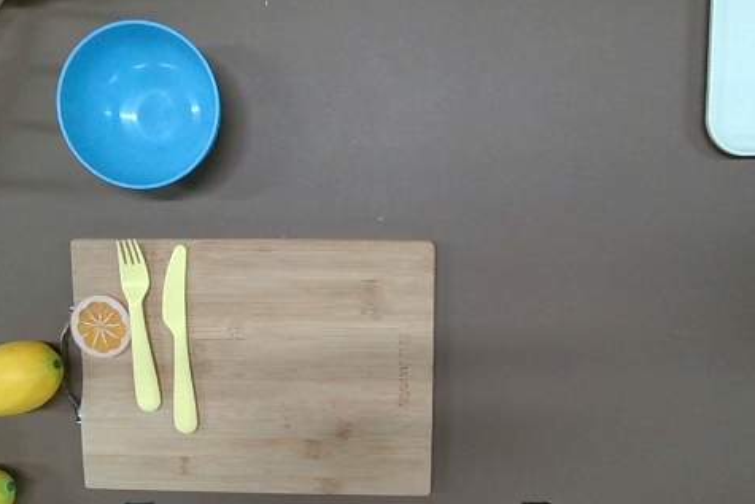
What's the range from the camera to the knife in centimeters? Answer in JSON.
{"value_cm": 55.7}
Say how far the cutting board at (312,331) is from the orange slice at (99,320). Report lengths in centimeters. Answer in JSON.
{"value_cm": 19.6}
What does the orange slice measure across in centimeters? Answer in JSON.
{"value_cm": 5.5}
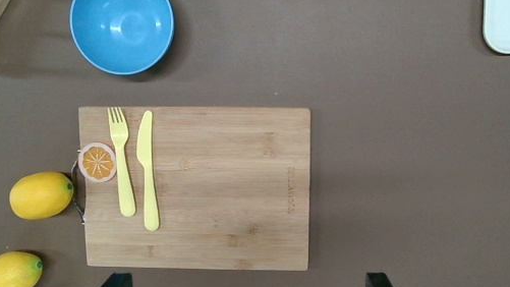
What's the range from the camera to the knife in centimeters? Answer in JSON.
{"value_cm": 55.9}
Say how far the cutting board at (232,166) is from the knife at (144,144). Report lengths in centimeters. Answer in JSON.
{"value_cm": 12.9}
